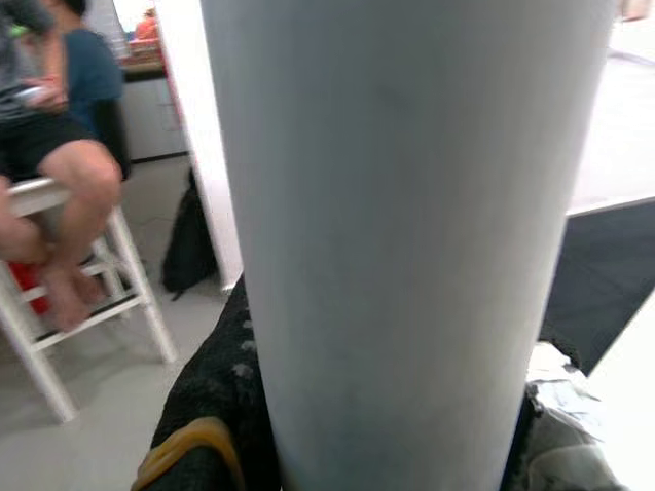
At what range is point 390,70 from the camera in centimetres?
4.3

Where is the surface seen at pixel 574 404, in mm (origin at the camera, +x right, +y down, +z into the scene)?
(36, 23, 61)

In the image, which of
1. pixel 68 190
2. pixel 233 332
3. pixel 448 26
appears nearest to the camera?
pixel 448 26

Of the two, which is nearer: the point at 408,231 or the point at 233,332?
the point at 408,231

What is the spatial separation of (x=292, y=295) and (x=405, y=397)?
2.1 cm

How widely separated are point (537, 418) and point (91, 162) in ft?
3.40

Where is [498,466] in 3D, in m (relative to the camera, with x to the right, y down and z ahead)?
(0.026, 0.034, 0.064)

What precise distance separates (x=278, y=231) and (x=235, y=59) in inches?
0.88

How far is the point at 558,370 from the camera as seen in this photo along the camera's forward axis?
0.07 meters

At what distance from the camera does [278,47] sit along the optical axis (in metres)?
0.04

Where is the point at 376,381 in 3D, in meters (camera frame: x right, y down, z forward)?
(0.007, 0.019, 0.057)

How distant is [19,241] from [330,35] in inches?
42.93

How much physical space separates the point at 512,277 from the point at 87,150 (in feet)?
3.44

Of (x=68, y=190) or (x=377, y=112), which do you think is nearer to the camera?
(x=377, y=112)

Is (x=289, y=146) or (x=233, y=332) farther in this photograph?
(x=233, y=332)

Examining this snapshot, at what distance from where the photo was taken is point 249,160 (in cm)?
5.5

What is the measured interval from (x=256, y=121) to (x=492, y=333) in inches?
1.69

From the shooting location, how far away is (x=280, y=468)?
0.212 feet

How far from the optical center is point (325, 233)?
0.05 m

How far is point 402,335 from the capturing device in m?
0.06

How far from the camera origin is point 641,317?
28.9cm

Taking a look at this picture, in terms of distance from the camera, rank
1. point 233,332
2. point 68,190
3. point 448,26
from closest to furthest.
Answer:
point 448,26 → point 233,332 → point 68,190

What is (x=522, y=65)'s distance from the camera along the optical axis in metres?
0.04
